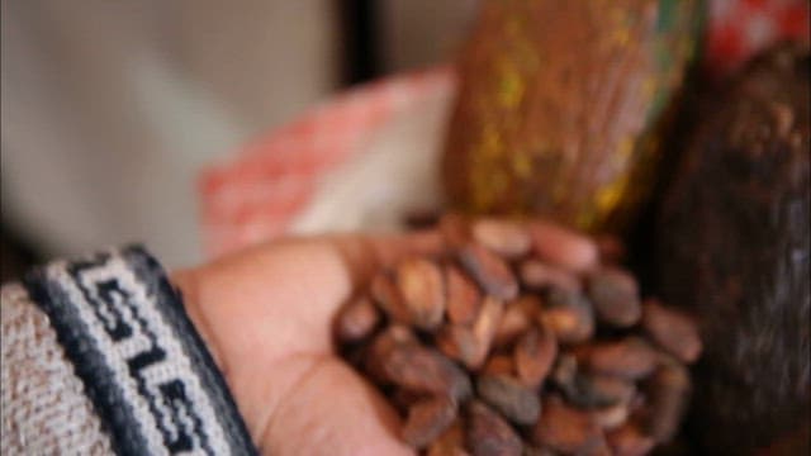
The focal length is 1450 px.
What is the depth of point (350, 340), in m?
0.383
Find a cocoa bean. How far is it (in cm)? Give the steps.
Location: (425, 371)
Edges: (383, 359), (470, 388)
Span in pixels = √((470 − 383)² + (388 − 359)²) = 92 px
Actual span ≈ 2.3 cm
Distance from the camera = focal length × actual span / span in pixels = 1450 × 2.3 / 92 = 36.2 cm
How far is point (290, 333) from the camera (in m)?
0.380
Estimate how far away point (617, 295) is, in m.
0.376
